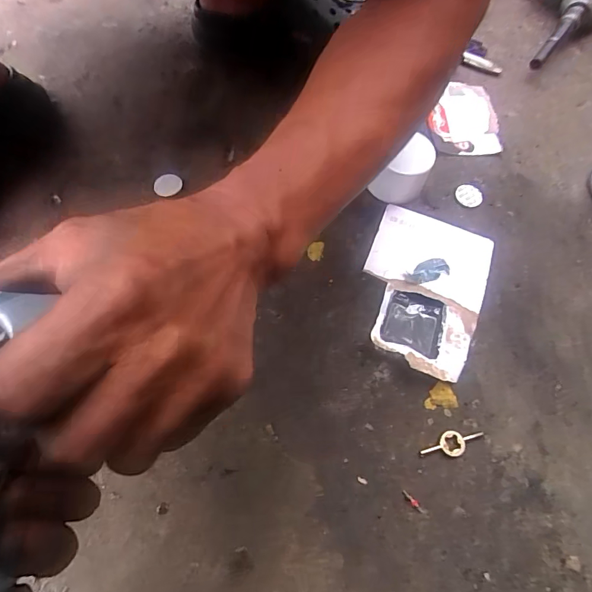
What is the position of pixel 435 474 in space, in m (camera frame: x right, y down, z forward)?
(0.103, 0.132, 0.304)

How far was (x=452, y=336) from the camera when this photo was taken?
1.118 ft

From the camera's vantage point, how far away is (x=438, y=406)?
1.063ft

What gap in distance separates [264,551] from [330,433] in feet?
0.294

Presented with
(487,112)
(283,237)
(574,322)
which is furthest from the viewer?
(487,112)

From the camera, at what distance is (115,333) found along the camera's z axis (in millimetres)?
125

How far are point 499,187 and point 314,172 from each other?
30.8 cm

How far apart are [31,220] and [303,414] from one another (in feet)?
1.031

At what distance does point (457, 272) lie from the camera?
369 millimetres

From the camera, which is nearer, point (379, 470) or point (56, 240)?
point (56, 240)

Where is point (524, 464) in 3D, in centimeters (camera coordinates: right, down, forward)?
(16.9, 12.5, 30.6)

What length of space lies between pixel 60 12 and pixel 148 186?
0.318 meters

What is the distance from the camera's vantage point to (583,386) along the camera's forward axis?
1.116ft

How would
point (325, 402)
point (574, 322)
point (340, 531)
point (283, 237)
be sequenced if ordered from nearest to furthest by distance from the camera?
point (283, 237) → point (340, 531) → point (325, 402) → point (574, 322)

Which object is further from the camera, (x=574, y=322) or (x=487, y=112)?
(x=487, y=112)

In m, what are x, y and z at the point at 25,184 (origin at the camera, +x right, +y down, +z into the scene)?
(-0.260, -0.107, 0.395)

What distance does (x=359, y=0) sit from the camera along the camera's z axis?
449mm

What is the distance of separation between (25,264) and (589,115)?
592mm

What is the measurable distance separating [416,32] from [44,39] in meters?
0.499

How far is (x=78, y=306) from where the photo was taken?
0.400ft

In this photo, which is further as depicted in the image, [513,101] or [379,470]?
[513,101]

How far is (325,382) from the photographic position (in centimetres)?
32.9

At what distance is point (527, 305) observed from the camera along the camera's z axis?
1.221ft
